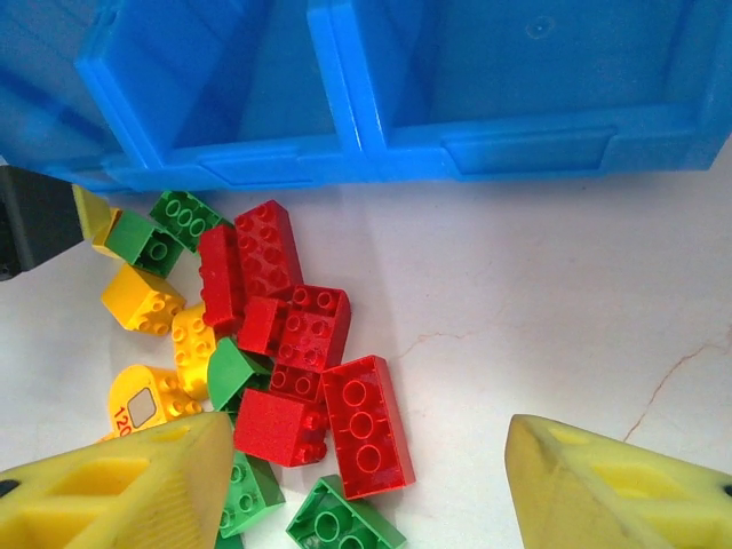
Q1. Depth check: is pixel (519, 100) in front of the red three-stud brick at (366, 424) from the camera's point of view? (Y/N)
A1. N

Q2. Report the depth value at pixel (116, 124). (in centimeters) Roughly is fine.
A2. That's 27 cm.

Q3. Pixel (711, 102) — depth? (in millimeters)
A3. Depth: 166 mm.

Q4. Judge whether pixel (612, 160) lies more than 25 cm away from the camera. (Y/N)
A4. N

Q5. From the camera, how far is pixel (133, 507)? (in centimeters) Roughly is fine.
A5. About 6 cm from the camera.

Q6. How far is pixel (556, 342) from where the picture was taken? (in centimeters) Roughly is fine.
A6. I'd say 22 cm.

